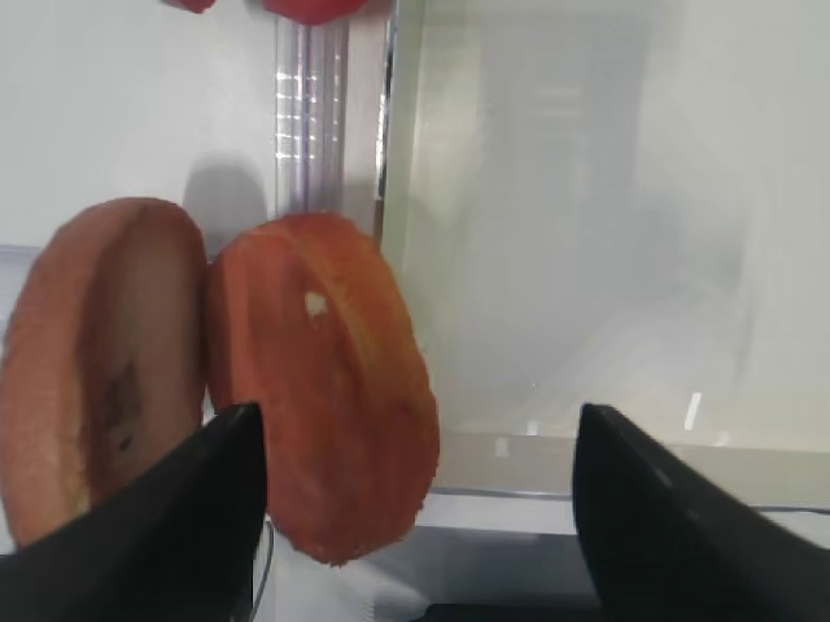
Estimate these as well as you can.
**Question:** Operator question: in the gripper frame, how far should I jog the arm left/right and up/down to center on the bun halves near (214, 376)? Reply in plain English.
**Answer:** To line the gripper up with the bun halves near (214, 376) in its own frame, it should move 6.2 cm to the left and 2.7 cm down.

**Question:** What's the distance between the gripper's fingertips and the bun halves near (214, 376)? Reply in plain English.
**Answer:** The fingertips are 9.5 cm from the bun halves near (214, 376).

